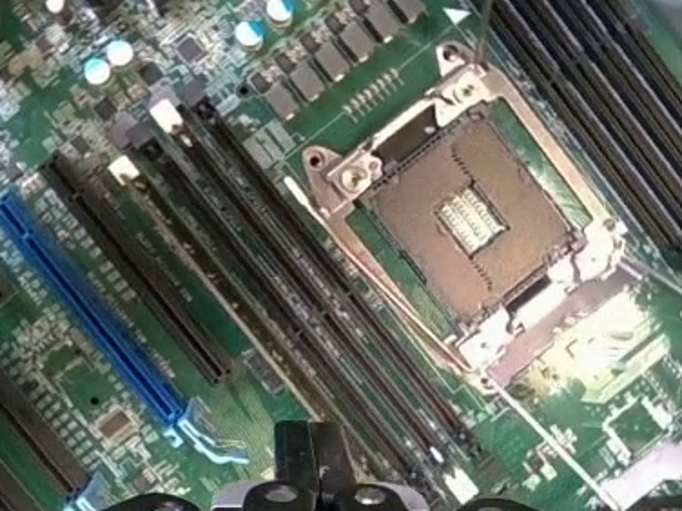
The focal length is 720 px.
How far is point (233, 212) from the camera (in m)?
0.232
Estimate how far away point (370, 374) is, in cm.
23.4
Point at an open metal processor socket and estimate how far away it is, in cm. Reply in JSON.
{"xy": [472, 223], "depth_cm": 23.7}
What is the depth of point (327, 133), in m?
0.235
